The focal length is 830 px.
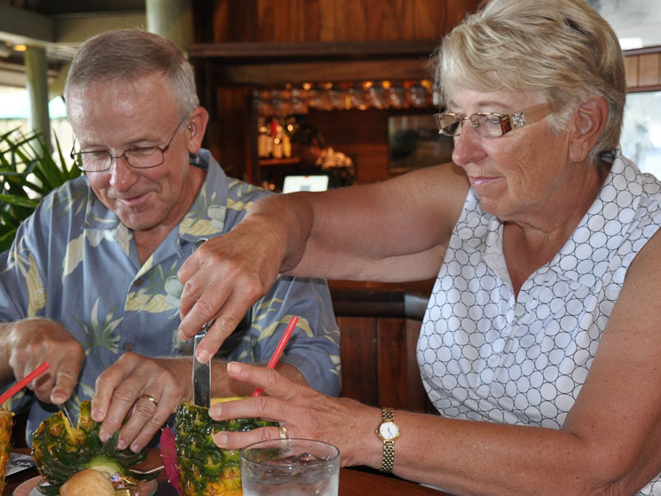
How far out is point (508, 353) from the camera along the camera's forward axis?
1445 mm

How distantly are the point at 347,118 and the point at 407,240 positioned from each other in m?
6.50

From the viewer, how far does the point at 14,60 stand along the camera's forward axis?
12.8m

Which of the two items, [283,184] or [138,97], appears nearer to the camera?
[138,97]

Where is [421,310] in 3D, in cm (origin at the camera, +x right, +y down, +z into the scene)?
(26, 18, 236)

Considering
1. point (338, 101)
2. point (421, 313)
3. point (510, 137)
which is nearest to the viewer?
point (510, 137)

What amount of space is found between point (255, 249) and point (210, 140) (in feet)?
15.0

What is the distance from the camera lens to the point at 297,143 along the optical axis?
7.40 meters

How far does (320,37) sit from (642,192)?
173 inches

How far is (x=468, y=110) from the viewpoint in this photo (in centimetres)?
140

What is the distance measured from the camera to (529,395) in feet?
4.55

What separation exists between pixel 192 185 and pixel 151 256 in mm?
199

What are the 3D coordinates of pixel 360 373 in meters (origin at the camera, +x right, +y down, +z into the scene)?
(0.09, 0.38, 2.53)

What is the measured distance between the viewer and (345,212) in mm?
1651

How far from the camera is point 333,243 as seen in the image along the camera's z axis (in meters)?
1.65

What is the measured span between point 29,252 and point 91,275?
0.18 meters

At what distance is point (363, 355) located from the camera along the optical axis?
252 cm

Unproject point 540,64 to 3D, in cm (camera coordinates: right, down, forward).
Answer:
(34, -30, 135)

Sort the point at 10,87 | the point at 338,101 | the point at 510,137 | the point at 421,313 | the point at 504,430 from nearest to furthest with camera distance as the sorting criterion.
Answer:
the point at 504,430, the point at 510,137, the point at 421,313, the point at 338,101, the point at 10,87

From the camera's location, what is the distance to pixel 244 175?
6.18 meters

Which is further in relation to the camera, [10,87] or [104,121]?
[10,87]

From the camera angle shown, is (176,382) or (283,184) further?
(283,184)

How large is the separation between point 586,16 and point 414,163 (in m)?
6.35
